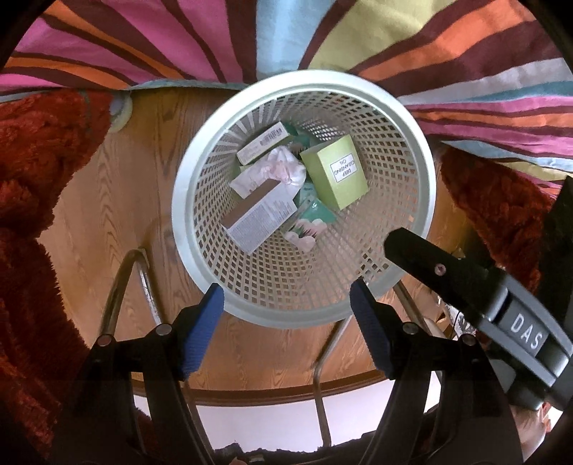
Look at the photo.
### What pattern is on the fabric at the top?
It has wavy stripes in several colours, including pink, orange, brown and pale blue.

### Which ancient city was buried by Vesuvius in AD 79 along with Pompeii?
Herculaneum

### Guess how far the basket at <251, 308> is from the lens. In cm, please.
21.4 centimetres.

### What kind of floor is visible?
The floor is brown with a wood-grain look.

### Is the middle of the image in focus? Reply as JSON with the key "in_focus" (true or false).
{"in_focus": true}

